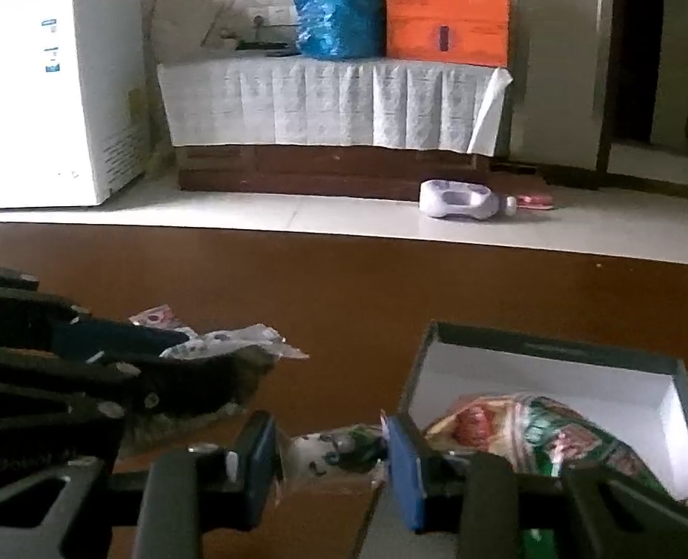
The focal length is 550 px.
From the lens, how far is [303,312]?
43.6 cm

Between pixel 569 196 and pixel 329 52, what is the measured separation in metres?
1.106

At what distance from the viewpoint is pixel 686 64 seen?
9.768ft

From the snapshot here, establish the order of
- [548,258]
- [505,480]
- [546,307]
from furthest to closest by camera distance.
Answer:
[548,258] → [546,307] → [505,480]

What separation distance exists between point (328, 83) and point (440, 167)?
48.5 centimetres

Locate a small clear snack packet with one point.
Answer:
(333,448)

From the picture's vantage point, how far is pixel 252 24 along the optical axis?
7.075 ft

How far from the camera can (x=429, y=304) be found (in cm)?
44.6

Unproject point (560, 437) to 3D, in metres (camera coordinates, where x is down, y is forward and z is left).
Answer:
(0.064, 0.208, -0.089)

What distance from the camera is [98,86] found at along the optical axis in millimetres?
1824

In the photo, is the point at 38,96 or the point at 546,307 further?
the point at 38,96

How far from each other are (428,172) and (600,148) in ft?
2.805

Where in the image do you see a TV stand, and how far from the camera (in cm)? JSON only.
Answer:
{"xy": [329, 112], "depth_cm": 186.1}

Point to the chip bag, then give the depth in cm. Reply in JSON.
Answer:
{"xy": [529, 429], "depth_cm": 21.6}

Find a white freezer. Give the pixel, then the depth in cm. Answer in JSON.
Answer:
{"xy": [32, 96], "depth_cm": 172.4}

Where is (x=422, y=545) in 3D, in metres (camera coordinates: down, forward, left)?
(0.123, 0.235, -0.038)

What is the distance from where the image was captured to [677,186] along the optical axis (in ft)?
7.688

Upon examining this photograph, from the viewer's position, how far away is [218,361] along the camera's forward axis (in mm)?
183

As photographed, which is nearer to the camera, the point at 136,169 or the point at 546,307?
the point at 546,307

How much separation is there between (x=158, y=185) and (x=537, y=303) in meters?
2.008

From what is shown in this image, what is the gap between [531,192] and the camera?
6.456ft
